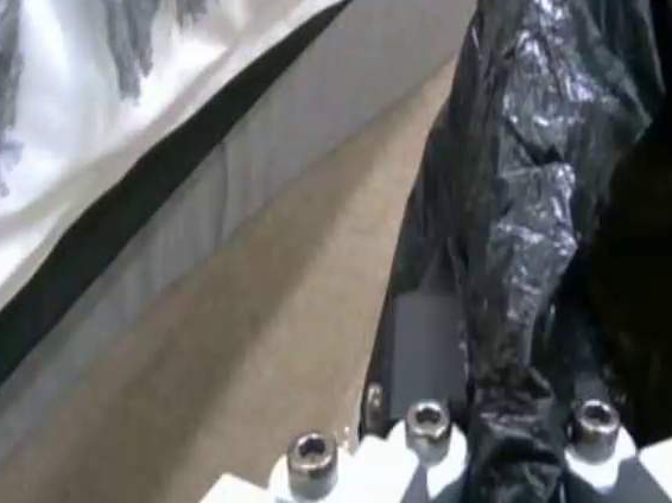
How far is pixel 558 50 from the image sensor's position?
11.0 centimetres

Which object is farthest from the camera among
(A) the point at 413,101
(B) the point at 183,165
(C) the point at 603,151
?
(A) the point at 413,101

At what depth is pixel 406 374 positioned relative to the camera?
95mm

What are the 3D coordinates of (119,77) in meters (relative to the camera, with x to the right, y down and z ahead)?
(-0.103, -0.063, 0.301)

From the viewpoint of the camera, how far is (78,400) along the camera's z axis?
603 mm

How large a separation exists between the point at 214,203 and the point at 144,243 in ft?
0.306

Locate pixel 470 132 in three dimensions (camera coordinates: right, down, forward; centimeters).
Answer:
(2.8, -1.8, 11.7)

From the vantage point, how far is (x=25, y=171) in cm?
26.9

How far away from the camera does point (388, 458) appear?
0.081m

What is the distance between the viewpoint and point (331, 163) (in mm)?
835

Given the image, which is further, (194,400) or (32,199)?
(194,400)

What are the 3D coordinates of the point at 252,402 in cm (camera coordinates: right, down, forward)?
(-8.5, 11.9, 62.2)

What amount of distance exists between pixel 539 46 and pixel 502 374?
0.051 meters

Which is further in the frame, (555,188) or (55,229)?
(55,229)

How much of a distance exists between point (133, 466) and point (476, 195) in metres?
0.538

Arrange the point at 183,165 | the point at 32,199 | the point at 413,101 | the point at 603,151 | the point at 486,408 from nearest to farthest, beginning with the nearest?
1. the point at 486,408
2. the point at 603,151
3. the point at 32,199
4. the point at 183,165
5. the point at 413,101

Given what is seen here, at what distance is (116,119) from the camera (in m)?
0.310

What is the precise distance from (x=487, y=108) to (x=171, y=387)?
56.2 cm

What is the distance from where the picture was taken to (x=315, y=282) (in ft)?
2.355

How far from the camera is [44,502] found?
54.8cm

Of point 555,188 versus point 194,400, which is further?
point 194,400

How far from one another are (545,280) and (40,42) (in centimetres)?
23.2

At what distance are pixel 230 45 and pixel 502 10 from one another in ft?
0.984
